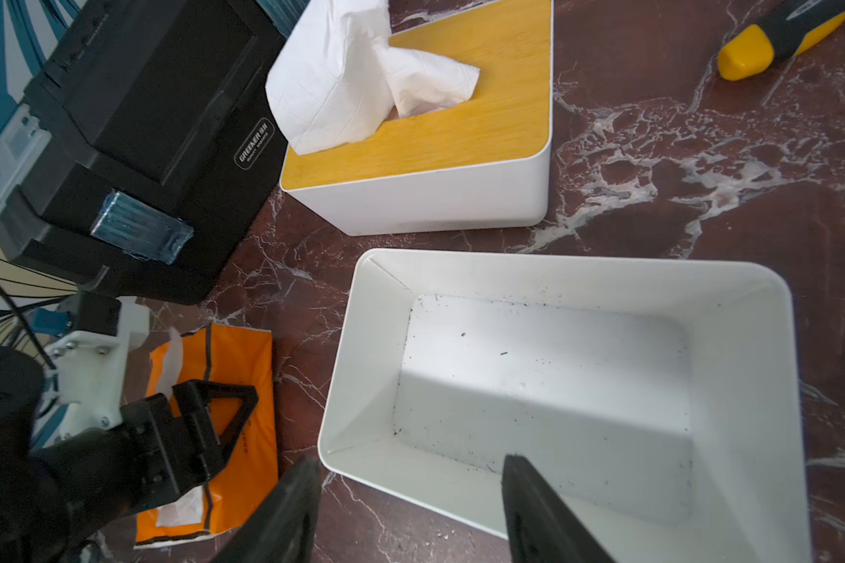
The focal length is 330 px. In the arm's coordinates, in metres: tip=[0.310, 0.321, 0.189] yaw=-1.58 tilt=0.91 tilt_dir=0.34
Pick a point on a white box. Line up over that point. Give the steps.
White box: at (616, 368)
Where the gripper would land: (500, 443)
Offset right in the picture ≈ 0.084 m
Offset up in the picture ≈ 0.047 m
Picture right, in the arm's axes = (cos(yaw), sin(yaw)) = (cos(-1.58), sin(-1.58)) = (-0.009, -1.000)
Picture up, in the arm's axes = (-sin(yaw), cos(yaw)) = (1.000, -0.009)
Move = offset right × picture right + offset up × picture up = 0.084 × (-0.009, -1.000) + 0.047 × (1.000, -0.009) = (0.046, -0.084) m
New position = tip + move = (0.310, 0.321) + (0.046, -0.084) = (0.356, 0.237) m
Length of the move = √(0.046² + (-0.084)²) = 0.096 m
Lined up before moving (within 0.02 m)? 0.096 ≥ 0.02, so no
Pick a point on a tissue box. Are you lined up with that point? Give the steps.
Tissue box: at (451, 168)
Where the gripper would land: (500, 443)
Offset right in the picture ≈ -0.001 m
Offset up in the picture ≈ 0.158 m
Picture right, in the arm's axes = (cos(yaw), sin(yaw)) = (cos(-1.58), sin(-1.58)) = (-0.009, -1.000)
Picture up, in the arm's axes = (-sin(yaw), cos(yaw)) = (1.000, -0.009)
Move = offset right × picture right + offset up × picture up = -0.001 × (-0.009, -1.000) + 0.158 × (1.000, -0.009) = (0.158, 0.000) m
New position = tip + move = (0.310, 0.321) + (0.158, 0.000) = (0.468, 0.321) m
Length of the move = √(0.158² + 0.000²) = 0.158 m
Lined up (within 0.02 m)? 0.158 ≥ 0.02, so no
